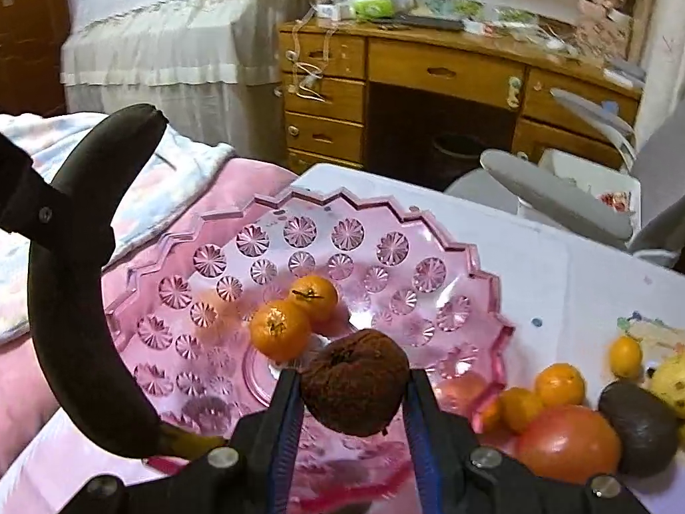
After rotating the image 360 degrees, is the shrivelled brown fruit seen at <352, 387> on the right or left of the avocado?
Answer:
left
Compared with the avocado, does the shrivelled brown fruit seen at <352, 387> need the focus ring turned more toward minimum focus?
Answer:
yes
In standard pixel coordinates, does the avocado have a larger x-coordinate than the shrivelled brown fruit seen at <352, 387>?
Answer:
yes
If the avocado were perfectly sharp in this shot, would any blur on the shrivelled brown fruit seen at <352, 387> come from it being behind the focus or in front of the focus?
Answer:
in front of the focus
